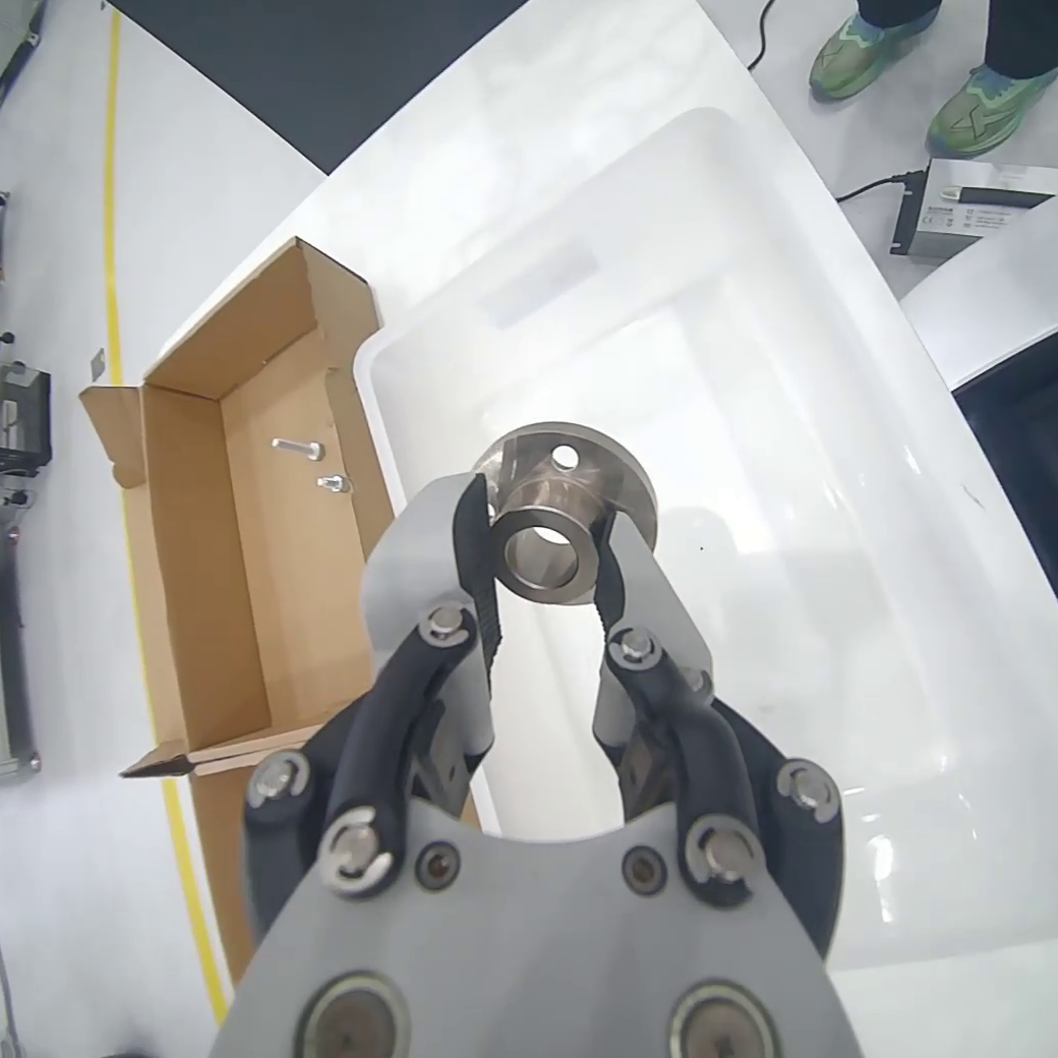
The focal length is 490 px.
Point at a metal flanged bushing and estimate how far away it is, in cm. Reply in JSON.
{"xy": [557, 481], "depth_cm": 13.0}
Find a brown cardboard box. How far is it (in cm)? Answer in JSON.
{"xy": [245, 560], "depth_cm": 42.8}
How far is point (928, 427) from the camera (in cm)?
21.4
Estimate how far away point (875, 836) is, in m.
0.215
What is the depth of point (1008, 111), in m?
0.663
